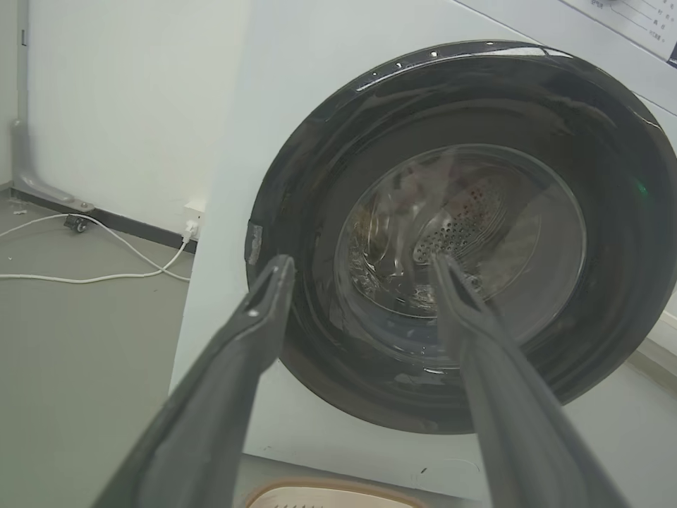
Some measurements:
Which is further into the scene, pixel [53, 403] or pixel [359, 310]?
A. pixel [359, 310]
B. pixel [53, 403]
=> B
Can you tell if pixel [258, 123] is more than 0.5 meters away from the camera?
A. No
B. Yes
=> A
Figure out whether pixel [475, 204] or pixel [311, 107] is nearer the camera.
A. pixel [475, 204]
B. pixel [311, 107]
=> B
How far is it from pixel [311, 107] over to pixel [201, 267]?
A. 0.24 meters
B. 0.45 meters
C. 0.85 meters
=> A
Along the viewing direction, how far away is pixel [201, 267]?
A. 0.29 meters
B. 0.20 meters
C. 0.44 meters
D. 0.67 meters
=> C
